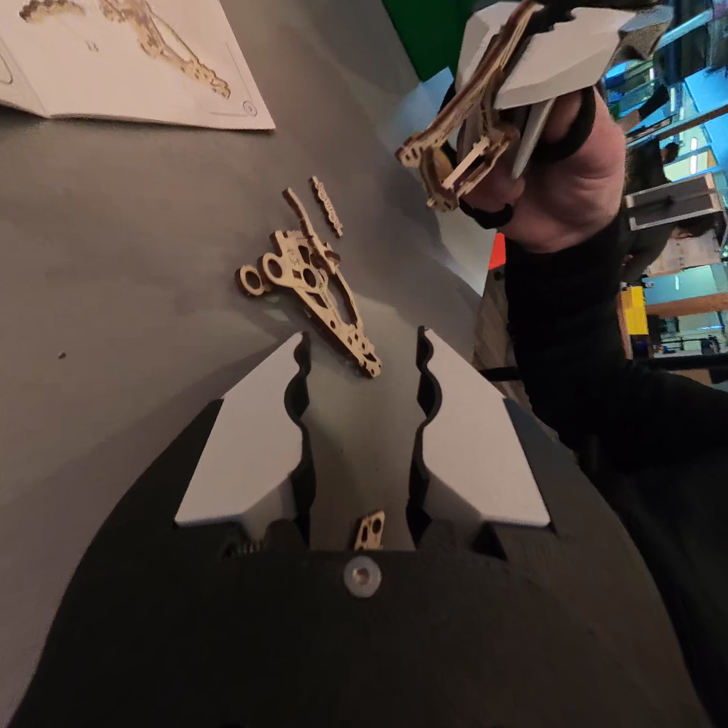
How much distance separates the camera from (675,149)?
3713mm

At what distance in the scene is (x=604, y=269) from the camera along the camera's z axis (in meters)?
0.259

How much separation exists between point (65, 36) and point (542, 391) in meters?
0.418

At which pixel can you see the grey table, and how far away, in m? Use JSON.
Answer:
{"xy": [118, 275], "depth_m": 0.101}

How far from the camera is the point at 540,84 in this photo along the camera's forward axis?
0.111 m

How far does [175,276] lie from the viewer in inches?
4.48

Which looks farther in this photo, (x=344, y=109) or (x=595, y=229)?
(x=595, y=229)

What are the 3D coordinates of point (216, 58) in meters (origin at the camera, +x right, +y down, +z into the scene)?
(-0.064, -0.132, 0.132)

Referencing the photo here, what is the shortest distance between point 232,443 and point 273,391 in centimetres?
2.2

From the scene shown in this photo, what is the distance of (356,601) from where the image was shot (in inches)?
1.82

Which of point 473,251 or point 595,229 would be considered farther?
point 473,251

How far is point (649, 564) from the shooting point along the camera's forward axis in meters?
0.199

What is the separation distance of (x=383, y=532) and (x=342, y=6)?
1.112ft

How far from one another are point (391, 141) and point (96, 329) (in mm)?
231

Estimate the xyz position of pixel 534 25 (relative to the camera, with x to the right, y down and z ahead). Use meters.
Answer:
(0.079, -0.158, 0.142)

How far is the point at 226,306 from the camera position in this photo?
126mm

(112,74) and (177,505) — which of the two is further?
(112,74)

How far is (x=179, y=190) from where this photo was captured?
0.117 m
